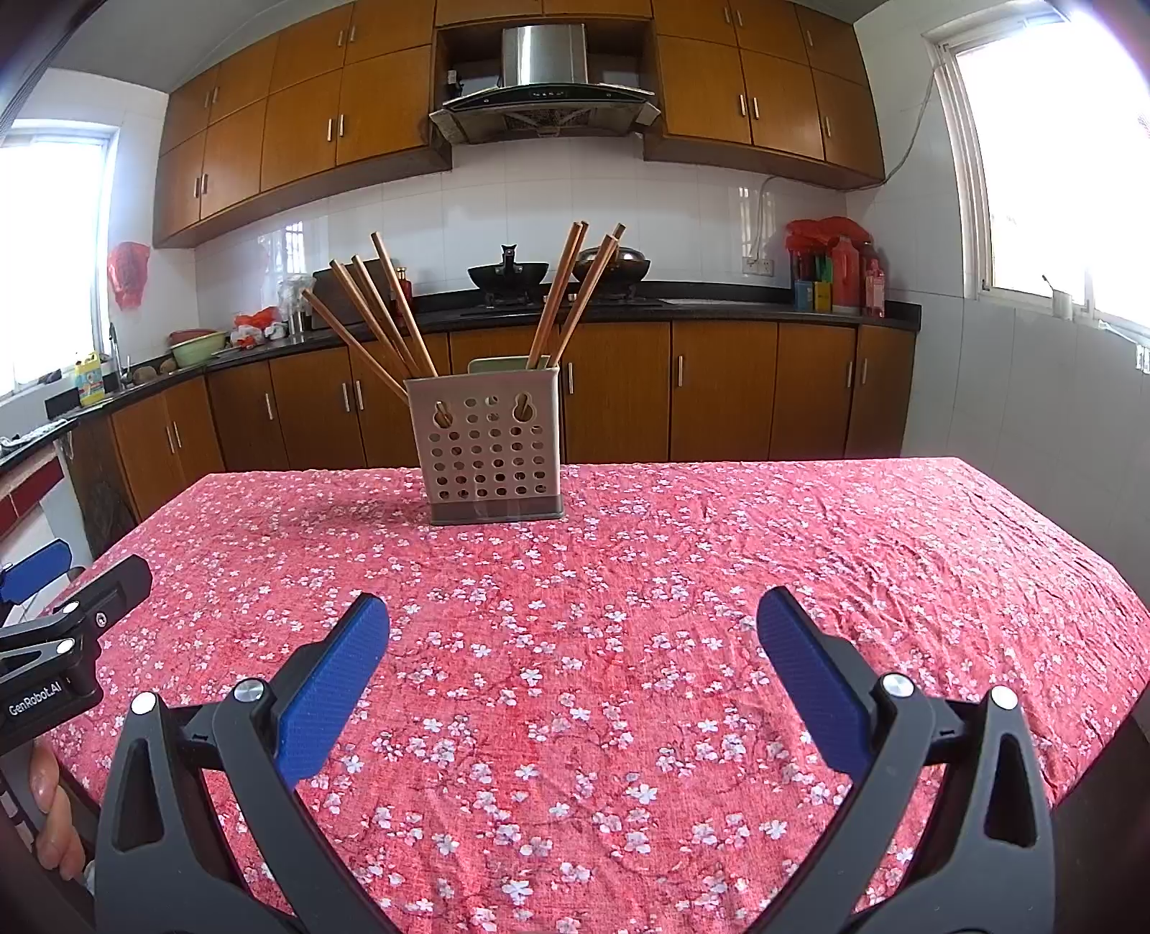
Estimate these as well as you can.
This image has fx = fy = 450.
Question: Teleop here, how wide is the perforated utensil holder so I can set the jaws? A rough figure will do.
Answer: 13 centimeters

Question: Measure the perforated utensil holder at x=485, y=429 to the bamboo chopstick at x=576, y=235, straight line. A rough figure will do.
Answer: 18 centimeters

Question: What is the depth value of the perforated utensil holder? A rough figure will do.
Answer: 38 centimeters

